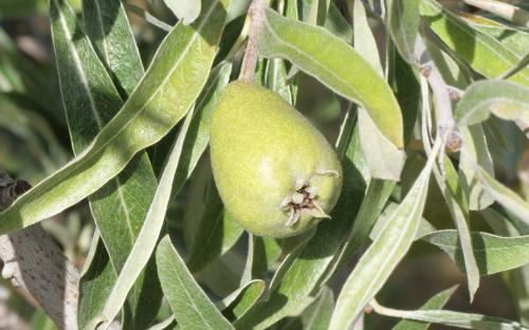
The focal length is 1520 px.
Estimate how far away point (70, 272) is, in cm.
31.1
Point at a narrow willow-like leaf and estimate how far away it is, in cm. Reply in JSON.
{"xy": [453, 202], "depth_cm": 27.2}
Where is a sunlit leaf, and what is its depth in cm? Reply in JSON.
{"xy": [332, 69], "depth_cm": 26.0}
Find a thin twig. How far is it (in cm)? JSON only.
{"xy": [439, 96], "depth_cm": 27.4}
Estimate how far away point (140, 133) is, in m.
0.28
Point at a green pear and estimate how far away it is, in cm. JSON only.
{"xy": [271, 163], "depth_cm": 26.0}
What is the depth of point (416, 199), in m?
0.27
